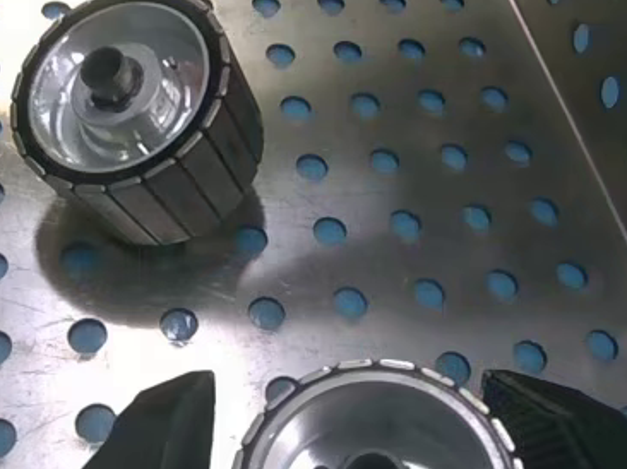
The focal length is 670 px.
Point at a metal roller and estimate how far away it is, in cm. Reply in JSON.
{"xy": [134, 110], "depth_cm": 11.2}
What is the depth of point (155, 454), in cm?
8.2
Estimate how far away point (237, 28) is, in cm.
15.9
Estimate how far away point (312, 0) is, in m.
0.163
